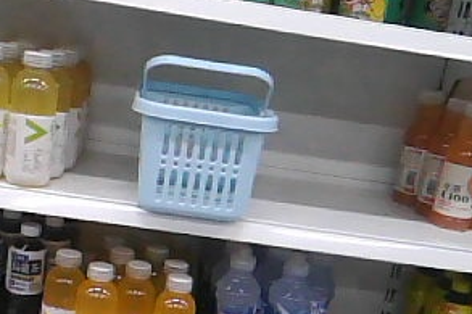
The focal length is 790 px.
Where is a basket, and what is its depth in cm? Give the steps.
Location: (202, 137)
Endpoints: (141, 130), (262, 148)
Size in pixels = √((262 - 141)² + (148 - 130)²) = 122 px
Real size ≈ 16.5 cm
Depth = focal length × real size / size in pixels = 790 × 16.5 / 122 = 106.8 cm
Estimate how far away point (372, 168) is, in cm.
146.5
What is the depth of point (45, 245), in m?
1.279
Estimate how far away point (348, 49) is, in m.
1.403
